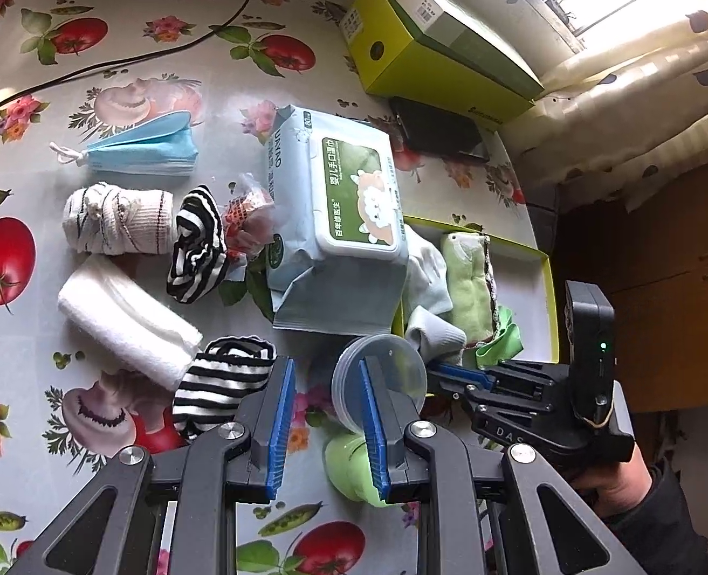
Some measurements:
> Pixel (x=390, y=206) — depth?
I'd estimate 233 millimetres.
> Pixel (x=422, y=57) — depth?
I'd estimate 296 millimetres.
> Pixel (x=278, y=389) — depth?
I'd estimate 97 millimetres.
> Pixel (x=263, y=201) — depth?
I'd estimate 206 millimetres.
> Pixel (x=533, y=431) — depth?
I'd estimate 172 millimetres.
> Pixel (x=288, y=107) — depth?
I'd estimate 229 millimetres.
